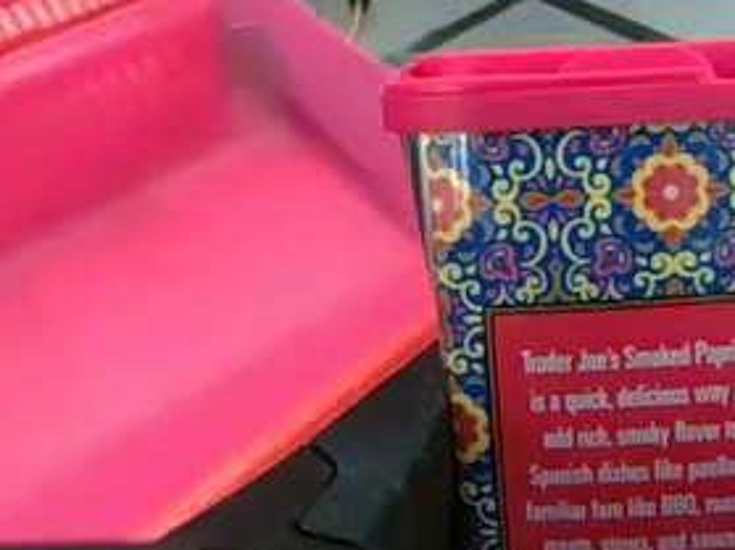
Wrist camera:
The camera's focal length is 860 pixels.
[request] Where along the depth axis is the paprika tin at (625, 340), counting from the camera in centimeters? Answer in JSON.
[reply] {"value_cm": 8.2}
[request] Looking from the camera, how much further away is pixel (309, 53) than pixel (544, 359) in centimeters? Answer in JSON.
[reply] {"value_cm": 20.2}
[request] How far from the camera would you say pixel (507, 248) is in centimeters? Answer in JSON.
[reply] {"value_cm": 8.2}
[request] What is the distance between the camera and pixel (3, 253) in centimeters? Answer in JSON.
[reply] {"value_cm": 33.4}
